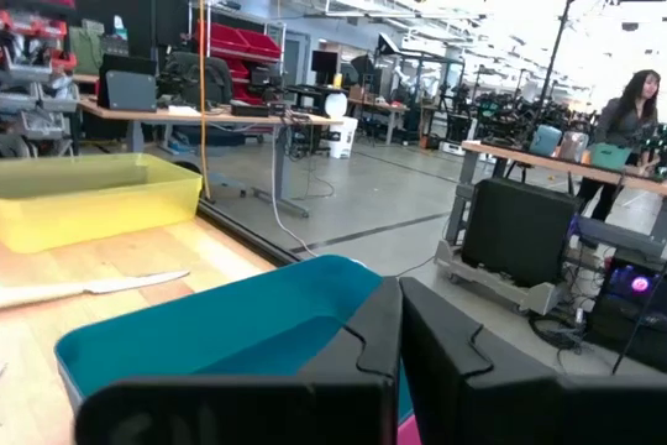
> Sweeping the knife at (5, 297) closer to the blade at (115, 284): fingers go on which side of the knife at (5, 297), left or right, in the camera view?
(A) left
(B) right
A
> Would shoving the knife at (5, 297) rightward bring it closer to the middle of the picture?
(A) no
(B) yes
B
